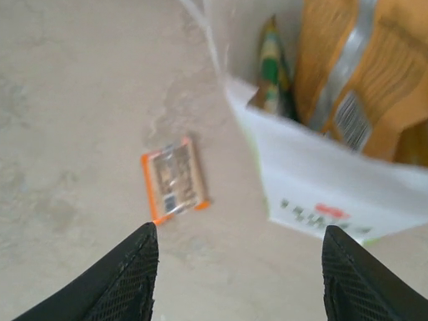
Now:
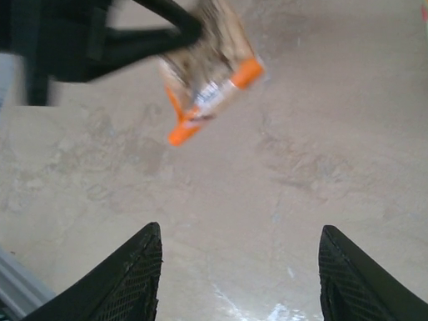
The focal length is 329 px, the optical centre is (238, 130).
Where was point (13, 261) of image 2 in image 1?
out of view
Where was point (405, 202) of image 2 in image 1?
[240, 274]
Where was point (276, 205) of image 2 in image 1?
[159, 268]
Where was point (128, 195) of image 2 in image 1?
[33, 248]
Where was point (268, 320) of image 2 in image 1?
out of view
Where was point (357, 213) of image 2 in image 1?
[211, 278]
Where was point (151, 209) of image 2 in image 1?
[54, 262]
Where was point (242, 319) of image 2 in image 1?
out of view
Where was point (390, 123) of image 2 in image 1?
[239, 222]
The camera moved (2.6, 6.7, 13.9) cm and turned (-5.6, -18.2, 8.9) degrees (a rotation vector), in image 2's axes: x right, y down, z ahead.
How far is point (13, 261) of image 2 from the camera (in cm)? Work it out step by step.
Match in image 1: out of view, so can't triangulate
Depth by eye ≈ 46.9 cm
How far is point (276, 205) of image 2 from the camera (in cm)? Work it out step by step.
Match in image 1: (159, 268)
Lens distortion: small
Without the rotation = (159, 268) rotated by (5.6, 18.2, -8.9) degrees = (284, 232)
Parallax in y = 232 - 205 = 27 px
Pixels from centre = 232 - 130 = 102 px
Depth = (focal length · move down - pixels from centre · move ahead) / parallax = (329 · 6.7 - 102 · 13.9) / 27 = (2204.3 - 1417.8) / 27 = 786.5 / 27 = 29.1 cm
